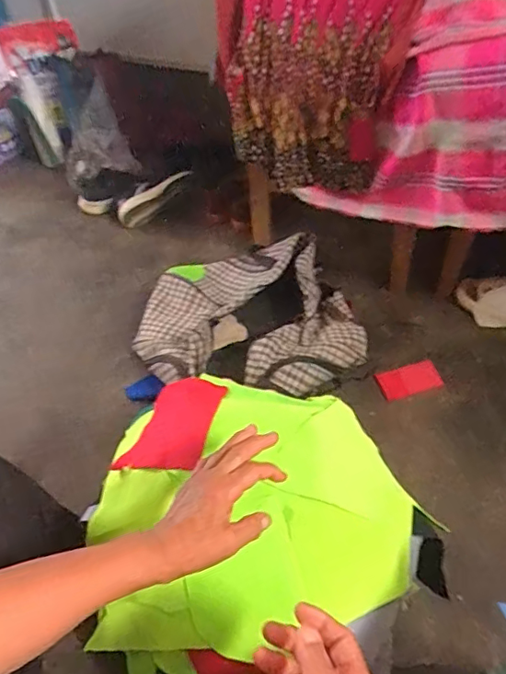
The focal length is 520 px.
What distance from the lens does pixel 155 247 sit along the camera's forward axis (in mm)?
1329

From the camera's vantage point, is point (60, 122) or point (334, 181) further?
point (60, 122)

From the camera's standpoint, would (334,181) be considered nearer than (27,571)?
No

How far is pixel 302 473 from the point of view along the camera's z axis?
0.588 m

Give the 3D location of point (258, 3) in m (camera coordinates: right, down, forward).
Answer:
(0.008, -0.555, 0.846)

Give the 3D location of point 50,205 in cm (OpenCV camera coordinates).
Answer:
(-53.8, -34.9, 137.1)

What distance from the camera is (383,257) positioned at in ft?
3.925

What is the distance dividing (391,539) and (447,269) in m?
0.754

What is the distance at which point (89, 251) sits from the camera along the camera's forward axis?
1.328 m

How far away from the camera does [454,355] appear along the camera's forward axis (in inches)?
43.67

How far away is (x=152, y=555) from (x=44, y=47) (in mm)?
1305

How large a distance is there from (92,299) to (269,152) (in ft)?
1.846

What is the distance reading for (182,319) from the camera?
1.090 metres

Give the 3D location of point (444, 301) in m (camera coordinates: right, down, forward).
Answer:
(0.436, -0.082, 1.179)

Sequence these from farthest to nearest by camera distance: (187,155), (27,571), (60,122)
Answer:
(60,122), (187,155), (27,571)

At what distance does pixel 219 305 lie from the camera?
111.9cm

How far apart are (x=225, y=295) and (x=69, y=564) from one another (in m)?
0.788

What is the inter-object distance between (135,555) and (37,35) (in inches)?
49.66

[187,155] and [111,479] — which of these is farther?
[187,155]

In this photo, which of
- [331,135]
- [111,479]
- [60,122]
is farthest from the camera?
[60,122]

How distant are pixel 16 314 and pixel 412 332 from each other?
3.050 ft

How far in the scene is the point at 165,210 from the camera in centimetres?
134.1

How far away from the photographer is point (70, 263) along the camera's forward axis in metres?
1.323
